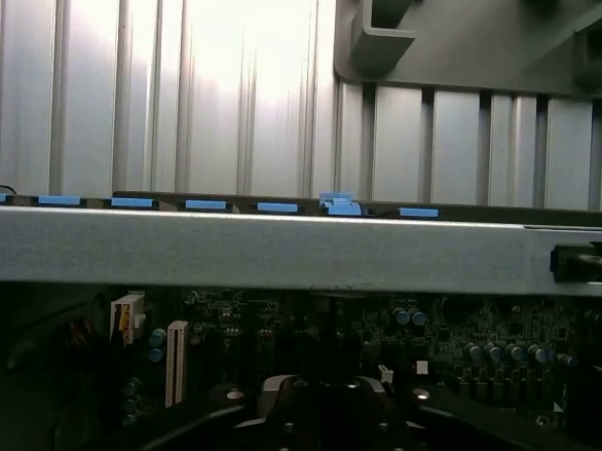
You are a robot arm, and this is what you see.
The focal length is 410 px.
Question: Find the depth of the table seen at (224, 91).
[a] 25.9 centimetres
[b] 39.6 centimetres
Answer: [a] 25.9 centimetres

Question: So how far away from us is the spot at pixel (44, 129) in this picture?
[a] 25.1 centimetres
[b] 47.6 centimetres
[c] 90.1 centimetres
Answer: [a] 25.1 centimetres

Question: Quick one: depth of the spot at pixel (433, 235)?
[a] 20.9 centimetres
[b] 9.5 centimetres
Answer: [b] 9.5 centimetres

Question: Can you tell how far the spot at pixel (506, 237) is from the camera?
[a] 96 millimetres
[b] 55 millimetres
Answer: [a] 96 millimetres

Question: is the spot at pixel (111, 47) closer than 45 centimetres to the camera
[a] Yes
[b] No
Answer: [a] Yes

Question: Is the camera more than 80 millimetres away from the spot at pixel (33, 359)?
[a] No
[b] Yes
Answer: [b] Yes

